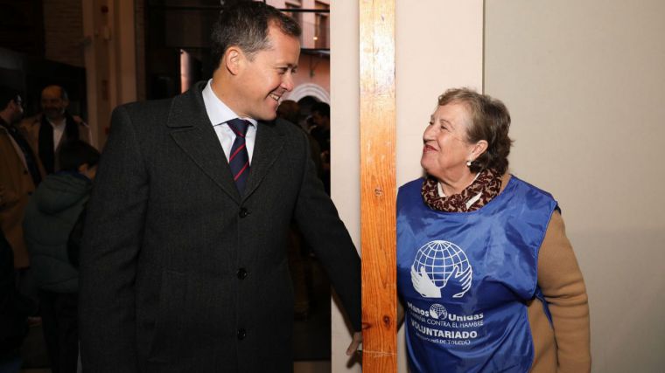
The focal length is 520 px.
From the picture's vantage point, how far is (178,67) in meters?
9.30

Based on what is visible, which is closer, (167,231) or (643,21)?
(167,231)

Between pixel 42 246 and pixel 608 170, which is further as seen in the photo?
pixel 42 246

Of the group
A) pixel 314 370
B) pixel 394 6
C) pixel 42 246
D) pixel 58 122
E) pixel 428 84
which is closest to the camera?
pixel 394 6

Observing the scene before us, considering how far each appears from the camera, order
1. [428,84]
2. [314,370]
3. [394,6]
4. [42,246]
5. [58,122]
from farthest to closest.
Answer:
1. [58,122]
2. [314,370]
3. [42,246]
4. [428,84]
5. [394,6]

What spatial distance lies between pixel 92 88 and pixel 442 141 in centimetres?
802

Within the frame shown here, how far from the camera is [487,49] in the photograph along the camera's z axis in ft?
6.69

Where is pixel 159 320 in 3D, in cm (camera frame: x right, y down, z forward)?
(-51, 39, 155)

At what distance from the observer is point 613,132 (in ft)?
6.89

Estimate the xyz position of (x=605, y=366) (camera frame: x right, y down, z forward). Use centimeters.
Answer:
(114, 75, 219)

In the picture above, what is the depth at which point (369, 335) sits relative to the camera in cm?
162

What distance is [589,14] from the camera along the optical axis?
80.4 inches

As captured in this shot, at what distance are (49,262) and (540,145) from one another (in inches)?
101

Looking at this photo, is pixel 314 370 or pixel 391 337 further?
pixel 314 370

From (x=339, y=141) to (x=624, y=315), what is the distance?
4.56 ft

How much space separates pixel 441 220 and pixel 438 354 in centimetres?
43

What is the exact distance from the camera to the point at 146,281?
5.12 ft

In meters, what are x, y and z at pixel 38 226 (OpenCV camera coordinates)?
(-1.63, 0.22, 2.92)

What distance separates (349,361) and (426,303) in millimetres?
625

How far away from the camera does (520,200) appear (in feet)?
5.40

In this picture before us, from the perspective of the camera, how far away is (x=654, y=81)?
2.10m

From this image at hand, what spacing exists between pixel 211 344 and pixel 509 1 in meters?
1.65

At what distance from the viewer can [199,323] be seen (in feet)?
5.16
